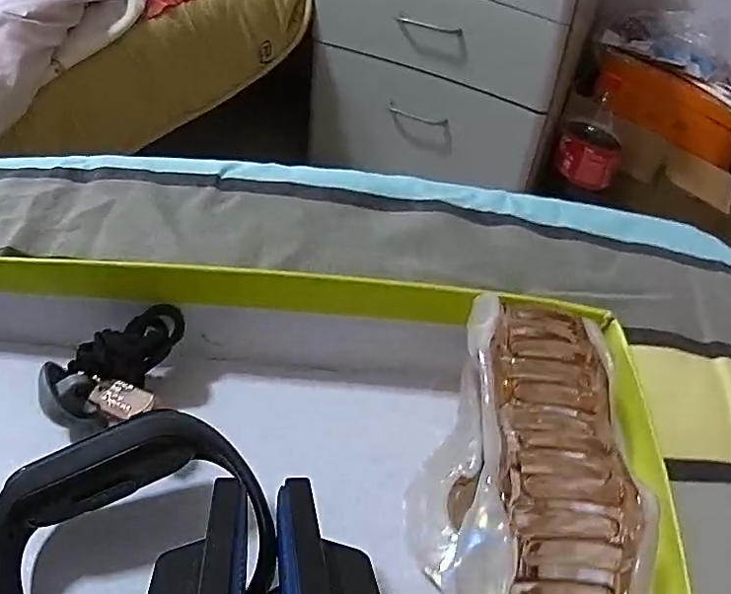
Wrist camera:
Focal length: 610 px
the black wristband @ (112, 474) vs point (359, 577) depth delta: 3 centimetres
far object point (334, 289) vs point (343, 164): point (343, 164)
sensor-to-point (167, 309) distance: 16 centimetres
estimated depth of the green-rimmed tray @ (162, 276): 15 centimetres
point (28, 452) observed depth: 14 centimetres
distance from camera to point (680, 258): 24 centimetres
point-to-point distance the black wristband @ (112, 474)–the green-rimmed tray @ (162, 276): 5 centimetres
